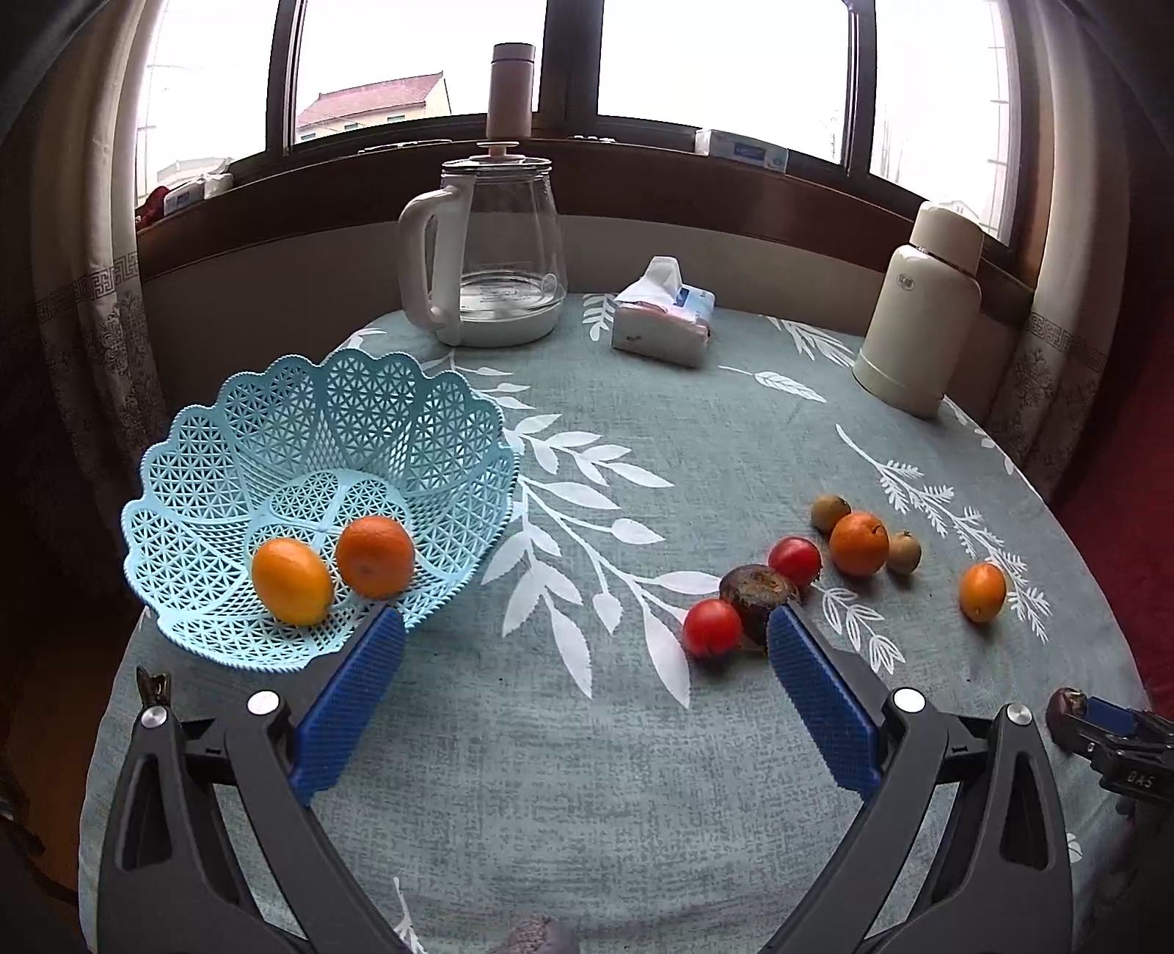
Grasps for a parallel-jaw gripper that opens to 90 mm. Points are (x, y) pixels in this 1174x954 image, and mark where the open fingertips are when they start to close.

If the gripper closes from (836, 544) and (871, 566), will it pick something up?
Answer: No

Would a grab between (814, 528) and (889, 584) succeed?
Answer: Yes

